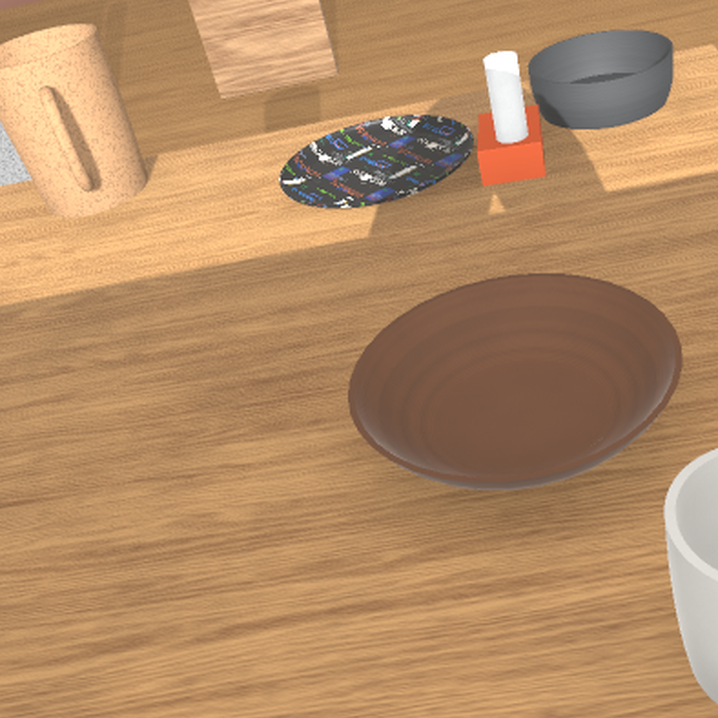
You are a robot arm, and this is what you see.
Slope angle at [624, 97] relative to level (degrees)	85
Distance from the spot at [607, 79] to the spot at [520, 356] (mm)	364
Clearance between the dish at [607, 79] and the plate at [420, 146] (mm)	56
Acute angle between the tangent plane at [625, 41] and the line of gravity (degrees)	3
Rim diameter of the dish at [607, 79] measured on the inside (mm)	104
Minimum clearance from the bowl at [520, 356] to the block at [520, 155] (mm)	176
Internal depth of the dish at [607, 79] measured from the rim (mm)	33
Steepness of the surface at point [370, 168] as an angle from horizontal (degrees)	0
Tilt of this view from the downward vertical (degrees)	56
